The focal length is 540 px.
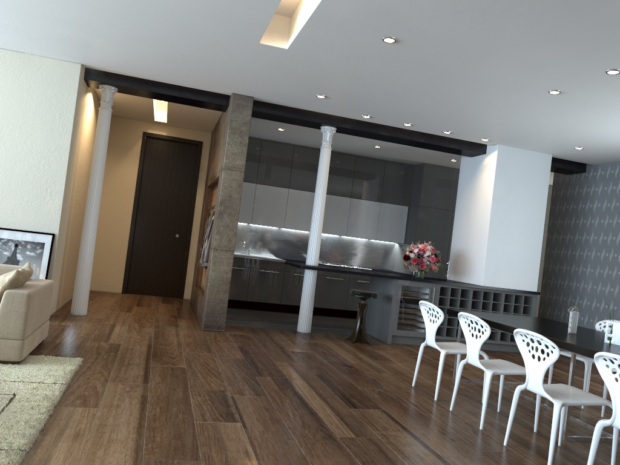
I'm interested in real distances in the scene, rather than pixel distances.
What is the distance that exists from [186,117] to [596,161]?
6360 millimetres

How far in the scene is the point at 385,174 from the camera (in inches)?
402

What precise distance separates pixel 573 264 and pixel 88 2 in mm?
7672

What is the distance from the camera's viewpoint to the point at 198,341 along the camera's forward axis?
596cm

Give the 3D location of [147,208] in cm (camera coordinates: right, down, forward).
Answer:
(-284, -42, 938)

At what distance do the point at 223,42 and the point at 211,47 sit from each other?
233 millimetres

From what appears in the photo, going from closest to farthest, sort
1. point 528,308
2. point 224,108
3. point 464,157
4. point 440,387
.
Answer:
point 440,387 → point 224,108 → point 528,308 → point 464,157

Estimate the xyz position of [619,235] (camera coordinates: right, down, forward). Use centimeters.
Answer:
(447, 5, 775)

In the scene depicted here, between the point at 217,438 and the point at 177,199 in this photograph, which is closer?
the point at 217,438

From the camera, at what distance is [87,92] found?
694 cm

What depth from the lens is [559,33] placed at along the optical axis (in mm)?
3987

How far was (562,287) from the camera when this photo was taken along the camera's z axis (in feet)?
28.6

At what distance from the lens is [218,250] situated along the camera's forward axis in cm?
672

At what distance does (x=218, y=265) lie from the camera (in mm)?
6719

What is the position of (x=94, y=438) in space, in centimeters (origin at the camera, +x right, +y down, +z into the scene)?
(-120, 114, 298)

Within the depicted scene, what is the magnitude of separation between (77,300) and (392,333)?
4.14 meters

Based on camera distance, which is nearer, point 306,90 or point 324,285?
point 306,90

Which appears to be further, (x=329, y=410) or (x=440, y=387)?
(x=440, y=387)

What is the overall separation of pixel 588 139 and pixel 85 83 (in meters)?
6.43

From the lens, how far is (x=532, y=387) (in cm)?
355

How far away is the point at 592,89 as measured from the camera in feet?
16.7

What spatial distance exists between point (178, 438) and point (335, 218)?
7073 mm

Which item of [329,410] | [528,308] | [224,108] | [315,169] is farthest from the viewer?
[315,169]
